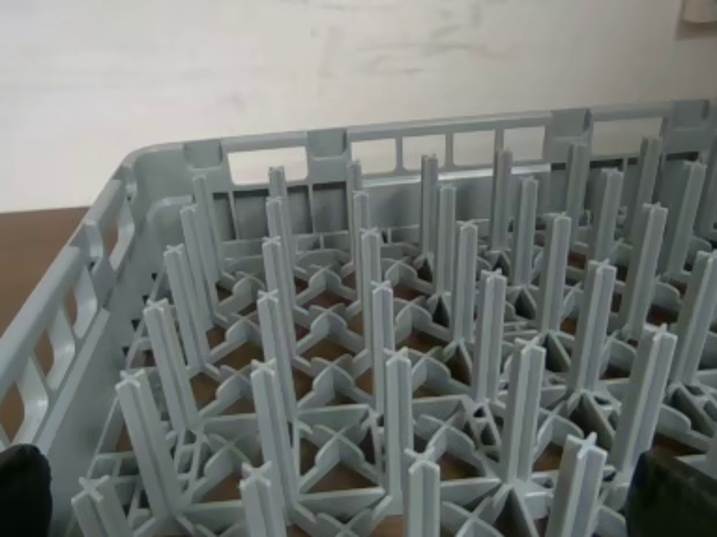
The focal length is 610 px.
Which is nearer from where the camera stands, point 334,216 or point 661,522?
point 661,522

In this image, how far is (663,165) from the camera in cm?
49.4

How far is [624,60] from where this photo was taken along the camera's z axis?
0.585 meters

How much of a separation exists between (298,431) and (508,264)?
21.9 cm

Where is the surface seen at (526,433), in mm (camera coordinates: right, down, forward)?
(72, 71, 265)

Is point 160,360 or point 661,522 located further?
point 160,360

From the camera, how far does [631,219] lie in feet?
1.564

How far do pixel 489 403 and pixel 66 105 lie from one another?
1.587 ft

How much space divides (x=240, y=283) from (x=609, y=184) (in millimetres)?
262

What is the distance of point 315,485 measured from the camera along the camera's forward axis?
0.943ft

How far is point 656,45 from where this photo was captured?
581 millimetres

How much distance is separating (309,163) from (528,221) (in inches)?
6.78

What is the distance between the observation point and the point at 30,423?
0.258 meters

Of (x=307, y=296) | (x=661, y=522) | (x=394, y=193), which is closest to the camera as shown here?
(x=661, y=522)

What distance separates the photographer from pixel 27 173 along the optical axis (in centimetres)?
59.9

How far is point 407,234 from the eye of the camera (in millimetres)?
496

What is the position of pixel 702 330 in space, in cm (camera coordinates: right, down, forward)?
(17.3, 3.1, 31.2)

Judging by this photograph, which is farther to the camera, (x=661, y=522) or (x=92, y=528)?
(x=92, y=528)

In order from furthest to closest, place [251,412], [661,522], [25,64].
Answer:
[25,64] → [251,412] → [661,522]

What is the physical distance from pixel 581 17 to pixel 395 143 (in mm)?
232

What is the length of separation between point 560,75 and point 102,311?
18.53 inches

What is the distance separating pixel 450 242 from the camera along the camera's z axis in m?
0.438

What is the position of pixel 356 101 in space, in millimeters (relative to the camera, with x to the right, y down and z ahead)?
(-2, -161, 585)
